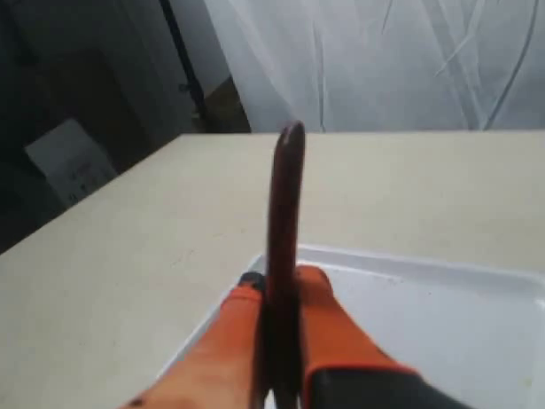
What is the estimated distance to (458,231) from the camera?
376 mm

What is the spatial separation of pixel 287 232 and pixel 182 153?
2.388 ft

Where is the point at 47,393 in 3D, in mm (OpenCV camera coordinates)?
(-192, 161, 384)

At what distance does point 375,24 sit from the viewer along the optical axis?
0.65m

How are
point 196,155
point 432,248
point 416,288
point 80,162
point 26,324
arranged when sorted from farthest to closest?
point 80,162 → point 196,155 → point 26,324 → point 432,248 → point 416,288

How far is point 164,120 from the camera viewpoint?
5.301 ft

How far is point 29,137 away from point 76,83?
0.27 m

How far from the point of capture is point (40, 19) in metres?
1.74

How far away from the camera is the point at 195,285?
0.44 m

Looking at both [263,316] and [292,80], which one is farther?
[292,80]

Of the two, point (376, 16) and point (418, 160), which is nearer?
point (418, 160)

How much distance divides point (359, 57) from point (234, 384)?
2.264 feet

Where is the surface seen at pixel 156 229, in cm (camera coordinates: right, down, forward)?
(-15.1, 3.2, 57.3)

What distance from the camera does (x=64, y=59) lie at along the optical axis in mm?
1559

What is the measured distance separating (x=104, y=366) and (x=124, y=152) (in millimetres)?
1357

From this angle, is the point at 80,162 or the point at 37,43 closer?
the point at 80,162

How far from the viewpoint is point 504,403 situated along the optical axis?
24.7 centimetres

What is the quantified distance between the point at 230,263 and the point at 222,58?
0.67 meters

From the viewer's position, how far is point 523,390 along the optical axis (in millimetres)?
249

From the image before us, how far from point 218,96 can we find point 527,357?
2.950ft

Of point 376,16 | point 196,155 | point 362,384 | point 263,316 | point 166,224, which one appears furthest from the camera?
point 196,155

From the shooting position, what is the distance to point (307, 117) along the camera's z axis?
822mm

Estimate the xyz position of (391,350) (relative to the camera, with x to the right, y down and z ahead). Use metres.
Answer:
(0.080, 0.098, 0.300)
